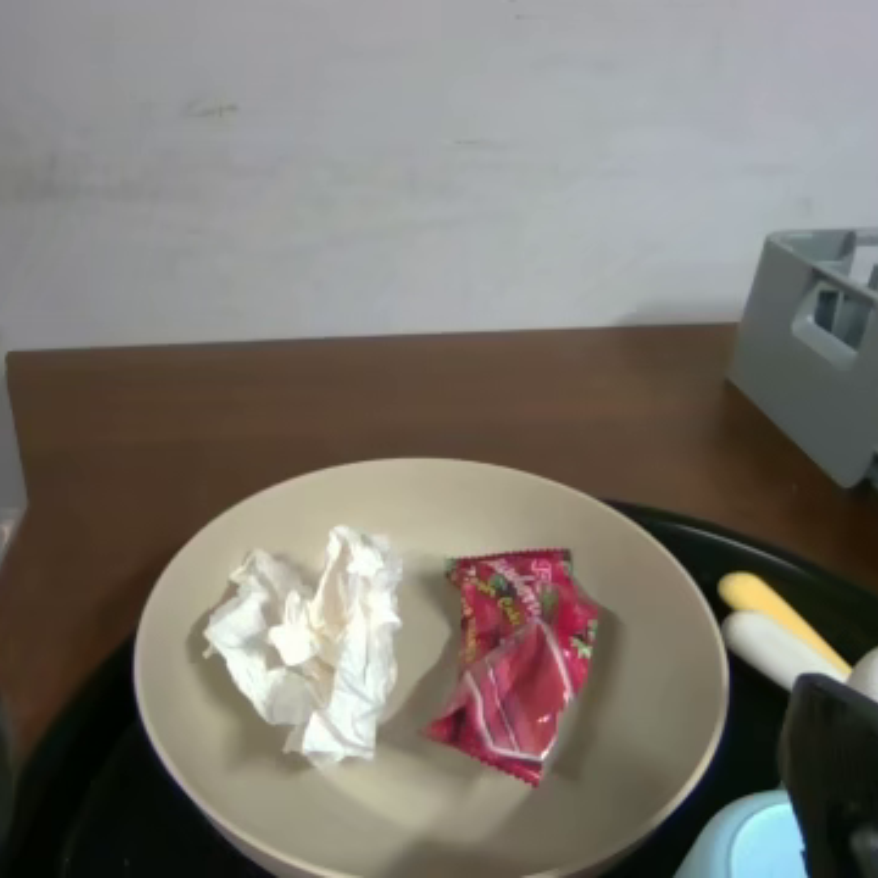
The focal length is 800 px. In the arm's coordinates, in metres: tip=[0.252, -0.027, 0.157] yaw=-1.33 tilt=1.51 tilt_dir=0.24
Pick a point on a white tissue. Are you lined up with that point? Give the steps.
White tissue: pixel (301, 642)
Where the gripper would land, going straight down: below the picture
Offset right in the picture ≈ -0.036 m
Offset up in the picture ≈ 0.143 m
Picture right, in the arm's axes = (cos(yaw), sin(yaw)) = (cos(-1.33), sin(-1.33)) = (0.238, -0.971)
Picture up, in the arm's axes = (-sin(yaw), cos(yaw)) = (0.971, 0.238)
Move = offset right × picture right + offset up × picture up = -0.036 × (0.238, -0.971) + 0.143 × (0.971, 0.238) = (0.130, 0.069) m
Goal = tip + move = (0.252, -0.027) + (0.130, 0.069) = (0.382, 0.042) m
Distance to move = √(0.130² + 0.069²) = 0.147 m
Lined up (within 0.02 m)? 0.147 ≥ 0.02, so no
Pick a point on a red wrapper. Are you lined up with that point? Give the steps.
Red wrapper: pixel (530, 613)
Where the gripper would land, going straight down: below the picture
Offset right in the picture ≈ 0.049 m
Offset up in the picture ≈ 0.165 m
Picture right, in the arm's axes = (cos(yaw), sin(yaw)) = (cos(-1.33), sin(-1.33)) = (0.238, -0.971)
Picture up, in the arm's axes = (-sin(yaw), cos(yaw)) = (0.971, 0.238)
Move = offset right × picture right + offset up × picture up = 0.049 × (0.238, -0.971) + 0.165 × (0.971, 0.238) = (0.172, -0.008) m
Goal = tip + move = (0.252, -0.027) + (0.172, -0.008) = (0.424, -0.035) m
Distance to move = √(0.172² + (-0.008)²) = 0.172 m
Lined up (within 0.02 m)? 0.172 ≥ 0.02, so no
